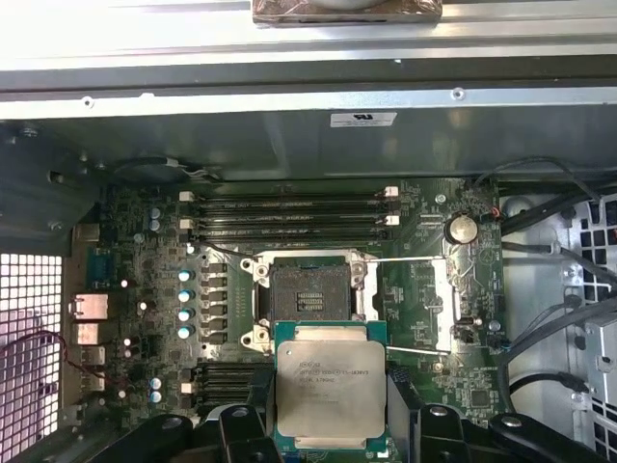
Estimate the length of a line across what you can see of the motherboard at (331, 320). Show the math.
Real size ≈ 30.2 cm
Edge pixels: (75, 326), (504, 316)
Apparent size = sqrt((504 - 75)^2 + (326 - 316)^2) = 429 px
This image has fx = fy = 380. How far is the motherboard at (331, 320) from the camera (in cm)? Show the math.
Distance = focal length * real size / apparent size = 380 * 30.2 / 429 = 26.8 cm
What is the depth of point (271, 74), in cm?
14.1
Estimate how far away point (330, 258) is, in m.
0.283
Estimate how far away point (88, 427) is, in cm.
25.9
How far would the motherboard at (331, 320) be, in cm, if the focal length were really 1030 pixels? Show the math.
Distance = focal length * real size / apparent size = 1030 * 30.2 / 429 = 72.5 cm
